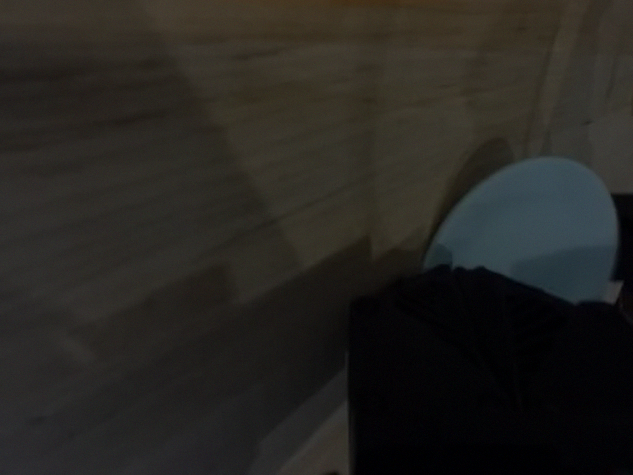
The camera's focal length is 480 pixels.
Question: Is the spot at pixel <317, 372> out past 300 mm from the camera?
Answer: No

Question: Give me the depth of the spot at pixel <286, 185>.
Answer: Approx. 124 mm

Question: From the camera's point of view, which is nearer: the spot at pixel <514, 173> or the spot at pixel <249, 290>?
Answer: The spot at pixel <249, 290>

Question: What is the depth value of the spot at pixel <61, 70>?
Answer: Approx. 77 mm

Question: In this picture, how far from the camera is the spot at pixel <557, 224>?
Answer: Approx. 209 mm

